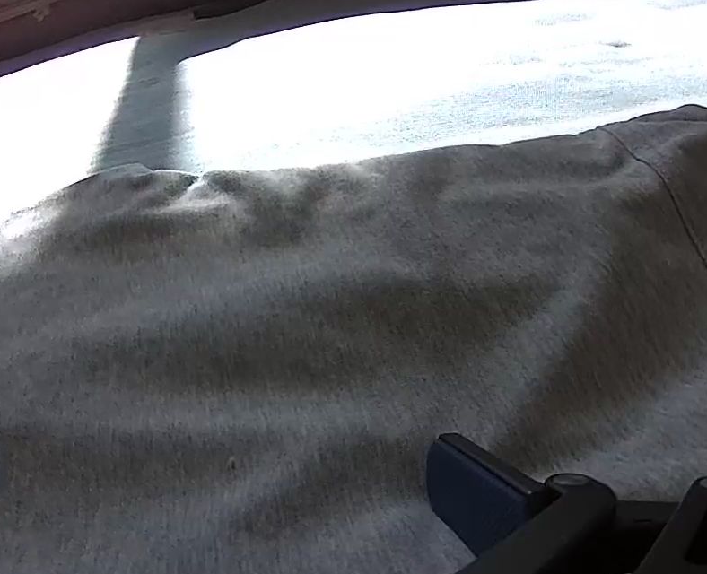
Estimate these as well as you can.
Length of the straight line joining the spot at (515, 44) and the spot at (60, 539) (centimetres)? Round it. Number only.

45

Which is the closer of the two, the spot at (589, 436) or the spot at (162, 242)?

spot at (589, 436)

how far away is the spot at (574, 379) from the camera in this shot
(in centimetres) Round it. Number only.

17

Distance from camera to the spot at (60, 539): does it exceed 9cm? True or false?

True.

Tell me the depth offset from the spot at (88, 570) to the spot at (515, 44). (in centimetres) Round it. Number only.

34

What is the distance between the camera and the spot at (692, 443) (centimetres)? Round it. Number only.

14

